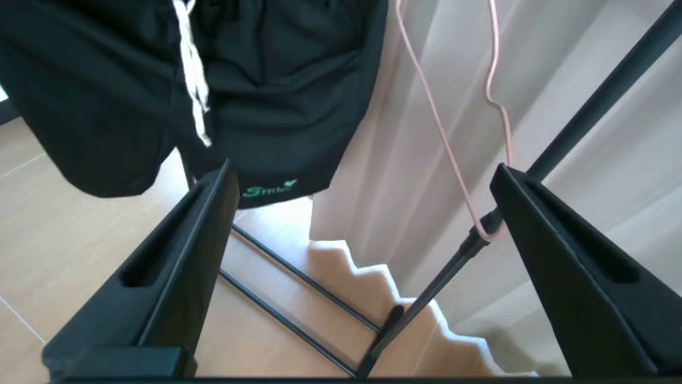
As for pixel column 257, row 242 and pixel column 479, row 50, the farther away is pixel column 257, row 242.
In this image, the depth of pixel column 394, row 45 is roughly 65.4 cm.
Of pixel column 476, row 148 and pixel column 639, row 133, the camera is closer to pixel column 639, row 133.
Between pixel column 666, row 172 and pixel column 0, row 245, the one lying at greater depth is pixel column 0, row 245.
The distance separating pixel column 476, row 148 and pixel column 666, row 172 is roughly 29.8 cm.
